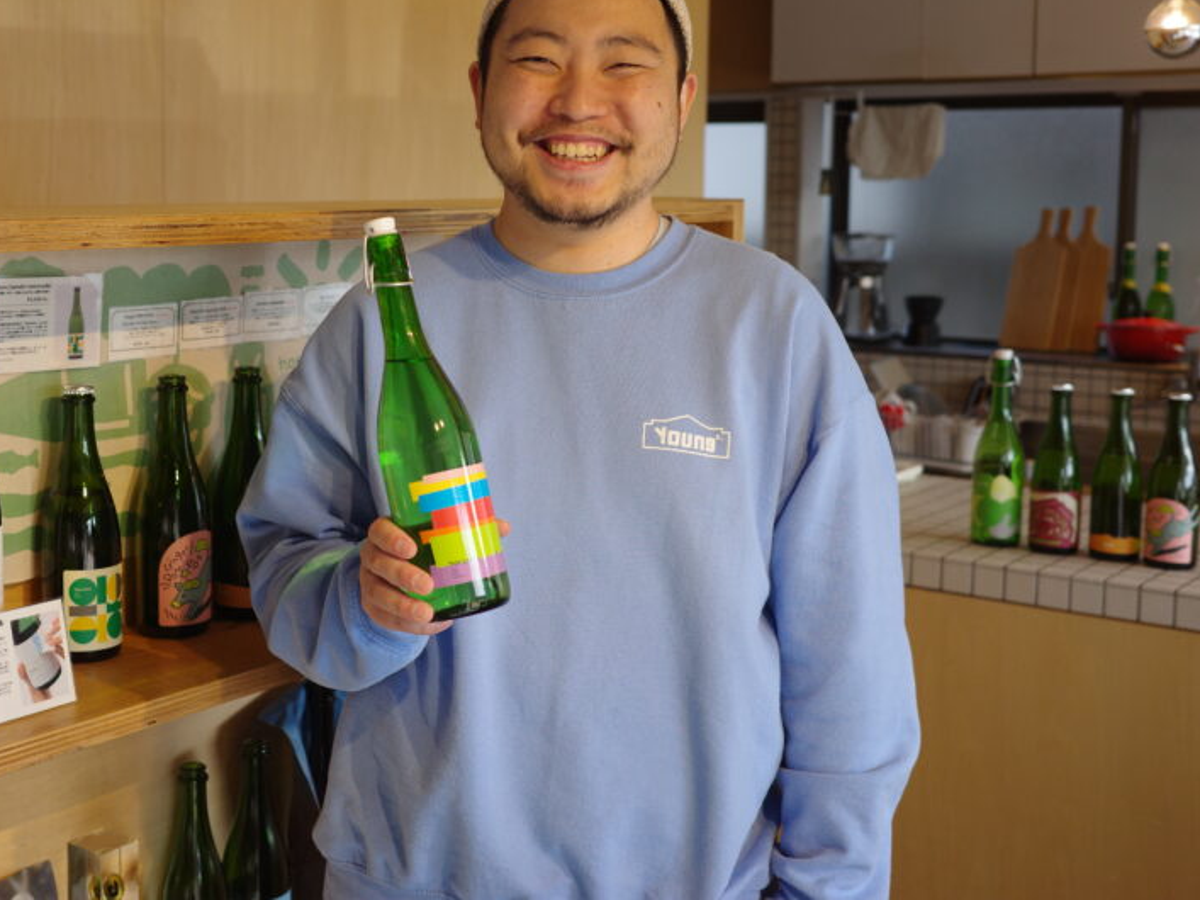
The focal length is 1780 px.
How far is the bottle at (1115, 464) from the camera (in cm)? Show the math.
Edge pixels: (1117, 389), (1113, 560)
Physical size ≈ 26.5 cm
Size in the image = sqrt((1117 - 1113)^2 + (560 - 389)^2) = 171 px
Depth = focal length * physical size / size in the image = 1780 * 26.5 / 171 = 275.8 cm
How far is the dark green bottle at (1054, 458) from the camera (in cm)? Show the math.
Edge pixels: (1060, 383), (1052, 554)
Physical size ≈ 26.9 cm
Size in the image = sqrt((1060 - 1052)^2 + (554 - 383)^2) = 171 px
Depth = focal length * physical size / size in the image = 1780 * 26.9 / 171 = 280.0 cm
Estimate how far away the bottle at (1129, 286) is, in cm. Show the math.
Edge pixels: (1128, 241), (1128, 318)
Physical size ≈ 22.0 cm
Size in the image = 318 - 241 = 77 px
Depth = focal length * physical size / size in the image = 1780 * 22.0 / 77 = 508.6 cm
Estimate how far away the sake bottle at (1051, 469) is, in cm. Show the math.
Edge pixels: (1061, 383), (1053, 553)
Physical size ≈ 26.9 cm
Size in the image = sqrt((1061 - 1053)^2 + (553 - 383)^2) = 170 px
Depth = focal length * physical size / size in the image = 1780 * 26.9 / 170 = 281.7 cm
